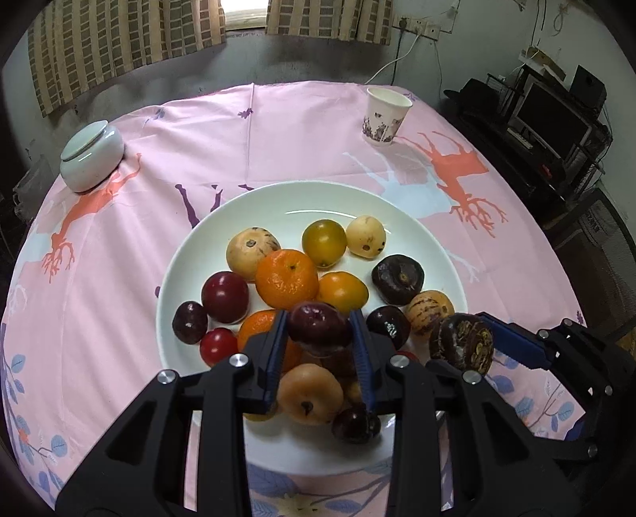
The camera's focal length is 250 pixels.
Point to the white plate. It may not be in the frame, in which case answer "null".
x=412, y=242
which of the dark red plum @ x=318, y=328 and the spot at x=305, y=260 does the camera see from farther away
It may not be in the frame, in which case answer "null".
The spot at x=305, y=260
